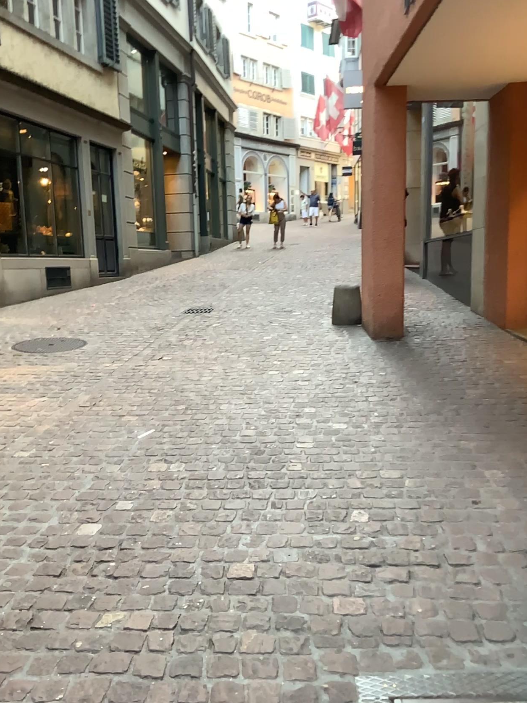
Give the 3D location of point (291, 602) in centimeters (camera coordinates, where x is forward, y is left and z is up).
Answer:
(221, -9, -82)

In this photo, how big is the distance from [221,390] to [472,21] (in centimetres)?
293

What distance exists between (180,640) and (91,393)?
2936 mm

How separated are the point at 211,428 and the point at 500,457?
160cm

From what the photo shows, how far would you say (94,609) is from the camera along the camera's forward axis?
220 cm

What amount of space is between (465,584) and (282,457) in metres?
1.36

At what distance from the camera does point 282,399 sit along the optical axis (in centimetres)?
446

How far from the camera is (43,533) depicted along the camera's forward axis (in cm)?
275

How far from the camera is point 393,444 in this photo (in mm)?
3571

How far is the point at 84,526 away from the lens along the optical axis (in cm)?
279

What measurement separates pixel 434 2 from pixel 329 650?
3.61 m

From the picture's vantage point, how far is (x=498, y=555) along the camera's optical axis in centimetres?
244

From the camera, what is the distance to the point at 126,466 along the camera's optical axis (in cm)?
344

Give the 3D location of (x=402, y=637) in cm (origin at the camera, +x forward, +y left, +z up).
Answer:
(202, -42, -86)

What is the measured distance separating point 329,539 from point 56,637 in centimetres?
106

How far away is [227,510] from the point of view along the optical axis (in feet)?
9.51

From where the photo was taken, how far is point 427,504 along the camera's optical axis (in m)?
2.86

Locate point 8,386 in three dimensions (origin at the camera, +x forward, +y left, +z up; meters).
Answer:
(4.95, 1.88, -0.26)
